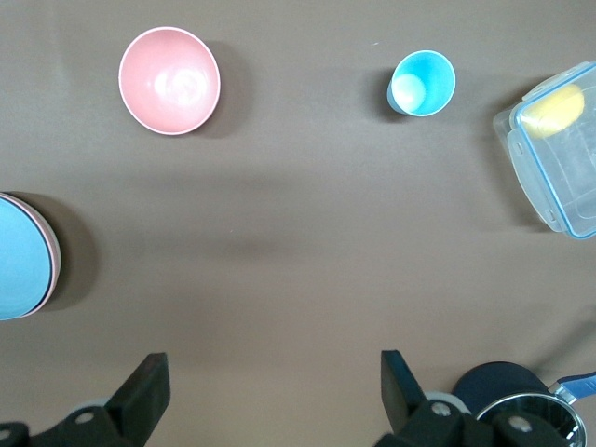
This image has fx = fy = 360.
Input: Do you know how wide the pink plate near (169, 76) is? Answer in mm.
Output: Best guess: 135 millimeters.
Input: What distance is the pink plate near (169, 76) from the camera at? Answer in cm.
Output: Depth: 50.6 centimeters.
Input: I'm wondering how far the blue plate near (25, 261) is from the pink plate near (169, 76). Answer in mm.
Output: Roughly 372 millimeters in a straight line.
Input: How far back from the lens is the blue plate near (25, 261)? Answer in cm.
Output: It's 56.7 centimeters away.
